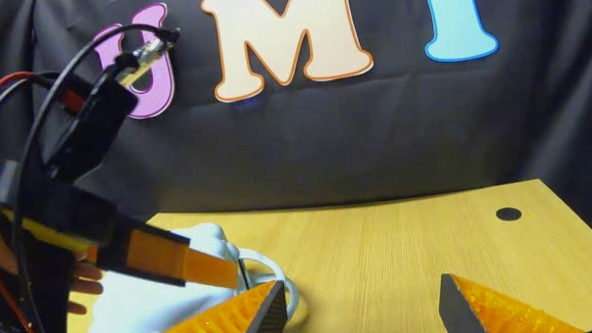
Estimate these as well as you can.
Quick one: depth of point (x=322, y=182)? (Unit: mm) Return JSON.
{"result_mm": 763}
Quick sanity check: point (x=261, y=33) more than 400 mm out from the camera? Return JSON.
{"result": true}
Estimate the camera's range to point (x=556, y=39). (Unit: mm) Return JSON.
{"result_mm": 492}
How much is the distance from point (x=261, y=33) to point (x=556, y=39)? (Unit: mm) Return JSON.
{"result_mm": 717}
